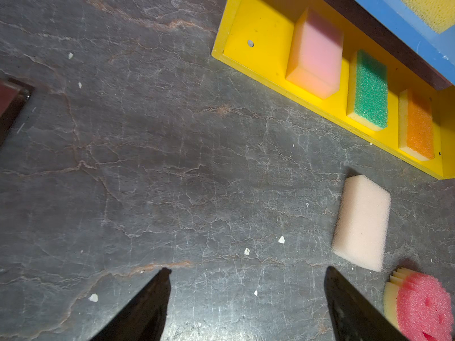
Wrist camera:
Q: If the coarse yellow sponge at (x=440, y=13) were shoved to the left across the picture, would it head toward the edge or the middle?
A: the middle
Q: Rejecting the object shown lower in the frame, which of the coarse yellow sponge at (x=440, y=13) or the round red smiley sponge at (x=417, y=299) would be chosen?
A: the coarse yellow sponge
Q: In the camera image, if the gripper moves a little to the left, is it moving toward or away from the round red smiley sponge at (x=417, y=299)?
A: away from
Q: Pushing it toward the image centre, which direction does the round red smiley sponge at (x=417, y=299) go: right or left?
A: left
